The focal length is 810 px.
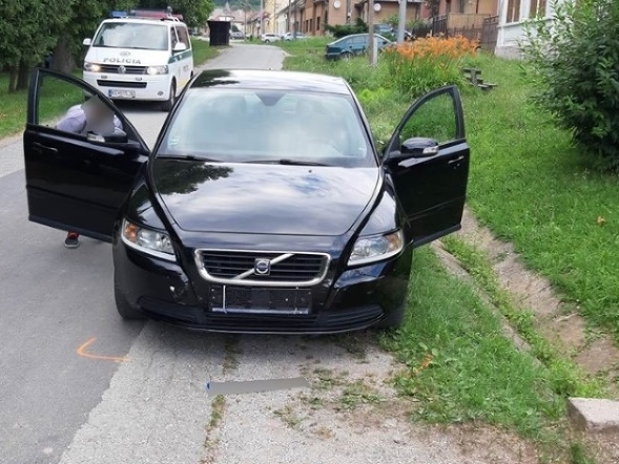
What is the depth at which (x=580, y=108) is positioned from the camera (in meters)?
8.37

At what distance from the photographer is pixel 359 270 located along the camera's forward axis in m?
4.70

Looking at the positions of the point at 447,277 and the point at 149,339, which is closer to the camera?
the point at 149,339

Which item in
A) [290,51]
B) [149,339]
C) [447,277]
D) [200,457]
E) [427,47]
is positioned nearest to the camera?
[200,457]

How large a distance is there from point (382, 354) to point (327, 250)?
0.82 meters

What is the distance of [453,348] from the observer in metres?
4.93

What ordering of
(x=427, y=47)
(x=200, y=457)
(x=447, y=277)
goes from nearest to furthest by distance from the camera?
(x=200, y=457) < (x=447, y=277) < (x=427, y=47)

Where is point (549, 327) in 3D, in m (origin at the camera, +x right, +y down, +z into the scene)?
(1.72, 0.68, 5.83)

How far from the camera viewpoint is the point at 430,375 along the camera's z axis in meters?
4.56

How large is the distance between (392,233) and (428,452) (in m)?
1.51

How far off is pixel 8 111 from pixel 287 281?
16.1 m

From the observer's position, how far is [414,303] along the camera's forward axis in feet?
18.5

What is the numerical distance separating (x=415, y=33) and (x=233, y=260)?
142ft

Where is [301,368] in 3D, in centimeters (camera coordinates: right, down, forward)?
(-5, 81, 473)

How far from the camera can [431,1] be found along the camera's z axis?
50417mm

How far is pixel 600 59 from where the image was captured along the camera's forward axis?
8.24m

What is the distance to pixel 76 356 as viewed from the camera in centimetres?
479

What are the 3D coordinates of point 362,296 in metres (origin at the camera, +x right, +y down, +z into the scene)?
(0.31, 0.38, 4.72)

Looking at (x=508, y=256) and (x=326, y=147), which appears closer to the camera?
(x=326, y=147)

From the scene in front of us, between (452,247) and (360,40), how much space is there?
32057 millimetres

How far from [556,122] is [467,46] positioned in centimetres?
1335

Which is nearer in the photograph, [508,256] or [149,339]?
[149,339]

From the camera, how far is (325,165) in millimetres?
5652
